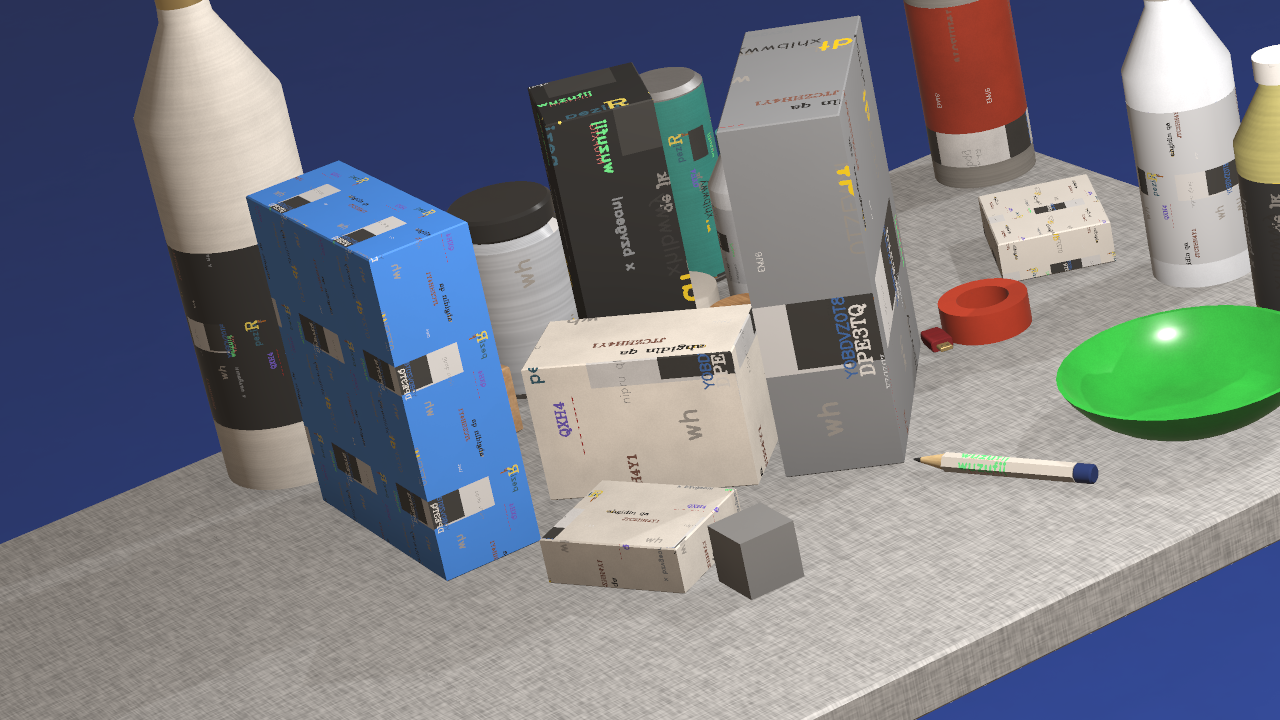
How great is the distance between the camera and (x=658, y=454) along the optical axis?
219.1 cm

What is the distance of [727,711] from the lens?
195.2 centimetres

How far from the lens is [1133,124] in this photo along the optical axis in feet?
7.530

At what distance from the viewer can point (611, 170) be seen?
2.216 m

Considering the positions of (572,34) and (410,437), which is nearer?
(410,437)

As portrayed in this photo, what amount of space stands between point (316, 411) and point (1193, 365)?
1.649 ft

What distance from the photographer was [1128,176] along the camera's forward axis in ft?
14.127

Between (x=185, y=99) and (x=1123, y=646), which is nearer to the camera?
(x=185, y=99)

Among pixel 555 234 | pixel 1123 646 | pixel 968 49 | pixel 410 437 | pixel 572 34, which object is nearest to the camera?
pixel 410 437

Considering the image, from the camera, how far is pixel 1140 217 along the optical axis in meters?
2.430

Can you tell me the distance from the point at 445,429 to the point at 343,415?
0.313ft

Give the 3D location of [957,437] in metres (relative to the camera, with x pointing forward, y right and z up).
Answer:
(2.191, 0.179, -0.044)

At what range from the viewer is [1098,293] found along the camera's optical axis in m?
2.336

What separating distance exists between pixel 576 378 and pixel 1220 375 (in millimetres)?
363

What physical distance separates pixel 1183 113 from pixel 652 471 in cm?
38.1

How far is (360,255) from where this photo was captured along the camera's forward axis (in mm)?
2083

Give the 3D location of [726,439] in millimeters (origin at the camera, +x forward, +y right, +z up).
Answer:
(2177, 49, -45)

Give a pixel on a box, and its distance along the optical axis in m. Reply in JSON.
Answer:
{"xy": [637, 536], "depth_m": 2.092}

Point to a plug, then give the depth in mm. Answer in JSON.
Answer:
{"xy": [937, 339], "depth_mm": 2303}
